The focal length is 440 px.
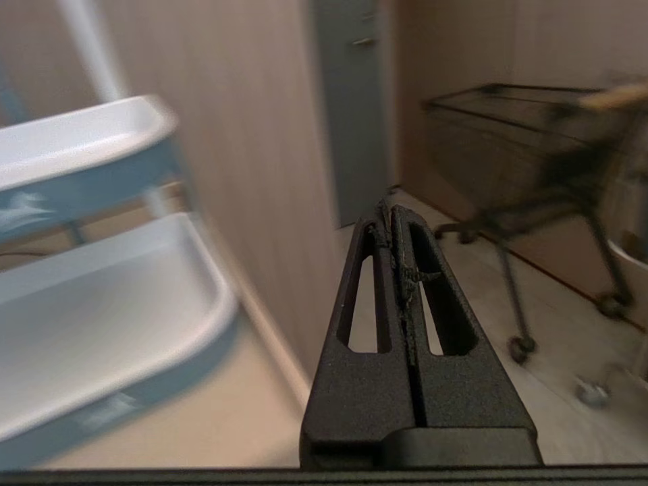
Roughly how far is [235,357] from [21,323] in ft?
1.04

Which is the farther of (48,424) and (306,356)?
(306,356)

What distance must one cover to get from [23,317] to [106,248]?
15.1 cm

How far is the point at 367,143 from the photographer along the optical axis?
2380mm

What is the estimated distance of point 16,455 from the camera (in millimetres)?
449

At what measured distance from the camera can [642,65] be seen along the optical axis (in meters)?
1.24

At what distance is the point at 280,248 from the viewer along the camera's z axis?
1.17 m

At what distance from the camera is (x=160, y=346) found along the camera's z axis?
0.56m

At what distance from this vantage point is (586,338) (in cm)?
160.0

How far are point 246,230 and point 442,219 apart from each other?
1.49m

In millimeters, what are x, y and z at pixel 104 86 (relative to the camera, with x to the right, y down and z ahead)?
(-313, -226, 653)

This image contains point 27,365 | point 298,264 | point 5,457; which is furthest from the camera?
point 298,264

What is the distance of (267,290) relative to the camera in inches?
47.38

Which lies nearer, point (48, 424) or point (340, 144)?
point (48, 424)

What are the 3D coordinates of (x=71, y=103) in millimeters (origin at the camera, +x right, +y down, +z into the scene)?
(-461, -256, 838)

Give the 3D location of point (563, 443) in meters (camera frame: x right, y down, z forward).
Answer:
(0.732, 0.614, 1.293)

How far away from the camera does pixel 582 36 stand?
1366 mm

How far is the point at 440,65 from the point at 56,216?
1.89 m

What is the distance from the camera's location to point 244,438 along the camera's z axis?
0.45 metres

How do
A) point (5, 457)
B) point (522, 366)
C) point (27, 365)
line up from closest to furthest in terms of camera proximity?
point (5, 457) → point (27, 365) → point (522, 366)

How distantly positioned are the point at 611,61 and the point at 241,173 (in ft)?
3.92

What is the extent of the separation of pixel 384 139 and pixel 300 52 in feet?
4.97

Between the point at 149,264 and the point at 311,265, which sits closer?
the point at 149,264
